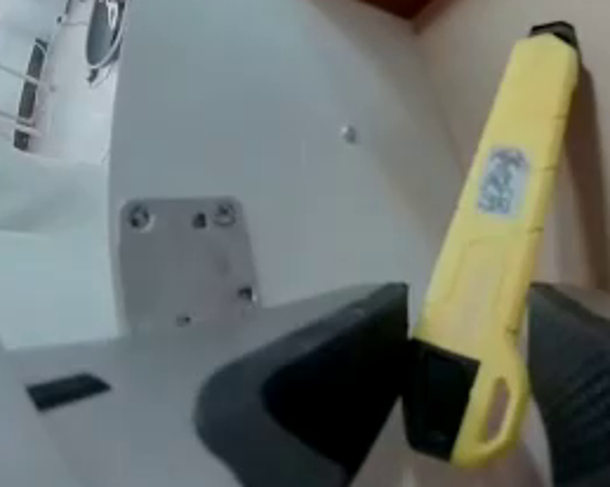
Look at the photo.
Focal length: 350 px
The camera depth at the spot at (458, 170) is 6.9 in.
The spot at (326, 41) has a depth from the camera of 6.2 in.
The spot at (413, 5) lies at a distance from the spot at (255, 154) of about 5.4 in.
Of the spot at (297, 123) and the spot at (413, 5), the one sitting further away is the spot at (413, 5).
